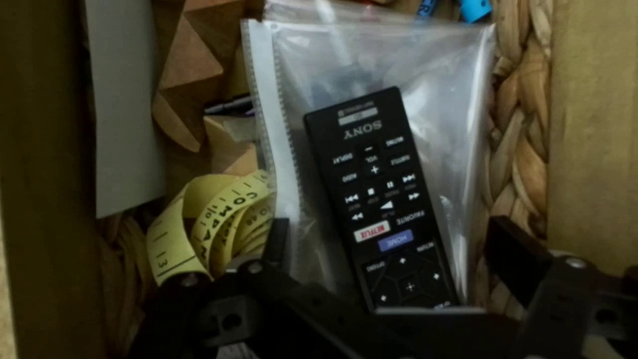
Range to the black Sony remote? No need to be exact. Use a full sentence. Write 'null' for anything that's not in the picture.
Answer: The black Sony remote lies at roughly 155 mm from the camera.
What depth does the camera see the yellow measuring tape at? No need to be exact. Use a full sentence. Write 'null' for anything that's not in the picture.
Answer: The depth of the yellow measuring tape is 135 mm.
Camera distance of point (155, 164)? No need to be exact. Use a full sentence.
Answer: The image puts point (155, 164) at a depth of 158 mm.
If I'm looking through this camera, how far away is point (52, 227)? No need to be exact. Use a full sentence.
Answer: The depth of point (52, 227) is 93 mm.
